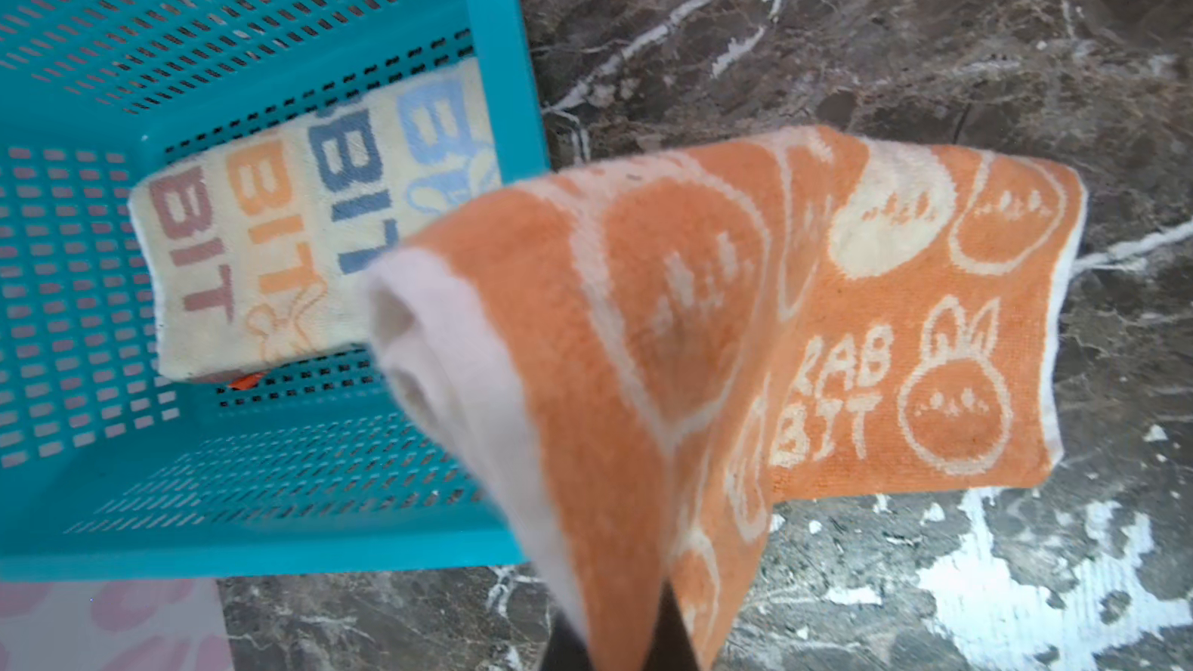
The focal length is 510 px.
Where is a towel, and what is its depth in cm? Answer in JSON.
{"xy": [268, 217], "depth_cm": 27.6}
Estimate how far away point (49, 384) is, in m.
0.29
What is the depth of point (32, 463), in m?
0.28
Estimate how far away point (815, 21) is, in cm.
22.6
